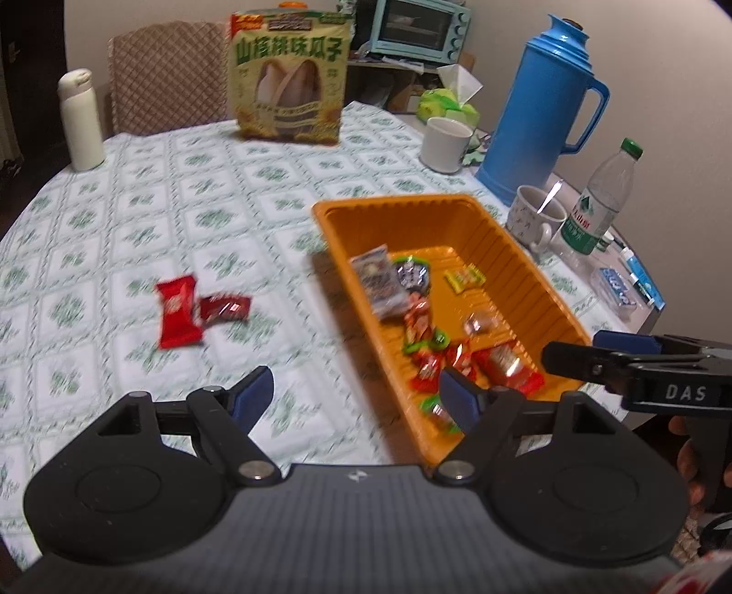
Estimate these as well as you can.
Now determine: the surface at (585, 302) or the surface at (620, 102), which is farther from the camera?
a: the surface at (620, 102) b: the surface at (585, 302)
a
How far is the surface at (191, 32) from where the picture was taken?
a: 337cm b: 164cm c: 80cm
c
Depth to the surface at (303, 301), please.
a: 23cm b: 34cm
b
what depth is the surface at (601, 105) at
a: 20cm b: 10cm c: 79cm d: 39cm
d
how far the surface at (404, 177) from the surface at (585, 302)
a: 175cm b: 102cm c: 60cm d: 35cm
d
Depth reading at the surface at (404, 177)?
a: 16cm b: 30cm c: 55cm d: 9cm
c
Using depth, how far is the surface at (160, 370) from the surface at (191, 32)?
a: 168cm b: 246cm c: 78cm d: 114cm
d
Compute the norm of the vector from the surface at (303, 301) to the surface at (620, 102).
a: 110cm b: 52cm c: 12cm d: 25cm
a
